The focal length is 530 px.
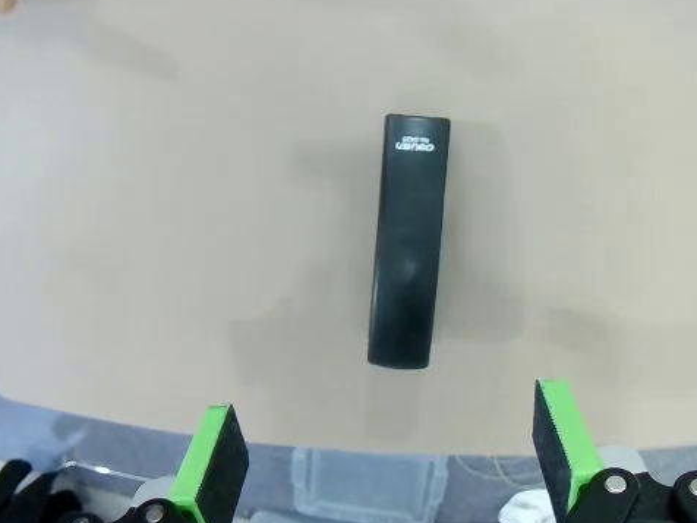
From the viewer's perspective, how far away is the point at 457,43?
0.250 meters

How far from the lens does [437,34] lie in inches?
9.84

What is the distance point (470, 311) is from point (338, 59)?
0.493 feet

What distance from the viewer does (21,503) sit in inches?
49.40

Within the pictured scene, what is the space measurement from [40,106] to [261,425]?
9.53 inches

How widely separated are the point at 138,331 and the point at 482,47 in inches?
10.08

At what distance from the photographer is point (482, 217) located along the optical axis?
0.270 metres

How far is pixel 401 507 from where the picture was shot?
1311 millimetres

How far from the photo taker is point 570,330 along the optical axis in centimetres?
27.8

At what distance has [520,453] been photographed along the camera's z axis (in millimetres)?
299

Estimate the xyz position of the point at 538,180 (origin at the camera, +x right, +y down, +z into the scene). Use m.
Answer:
(0.098, -0.042, 0.262)

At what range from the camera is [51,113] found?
0.925 ft

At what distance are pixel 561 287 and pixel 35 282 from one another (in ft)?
1.065

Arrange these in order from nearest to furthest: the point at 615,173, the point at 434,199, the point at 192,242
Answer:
1. the point at 434,199
2. the point at 615,173
3. the point at 192,242

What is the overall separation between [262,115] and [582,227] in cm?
17.9

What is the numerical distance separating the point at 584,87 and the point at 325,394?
22.3cm

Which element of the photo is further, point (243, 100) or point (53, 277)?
point (53, 277)

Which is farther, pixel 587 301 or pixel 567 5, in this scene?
pixel 587 301

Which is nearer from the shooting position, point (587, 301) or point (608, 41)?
point (608, 41)

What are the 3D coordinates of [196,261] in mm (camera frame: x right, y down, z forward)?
(-86, 0, 293)

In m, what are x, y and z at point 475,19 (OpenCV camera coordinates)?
(0.064, -0.123, 0.246)

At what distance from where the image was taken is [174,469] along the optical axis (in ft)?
4.628

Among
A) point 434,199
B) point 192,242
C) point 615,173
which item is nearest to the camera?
point 434,199
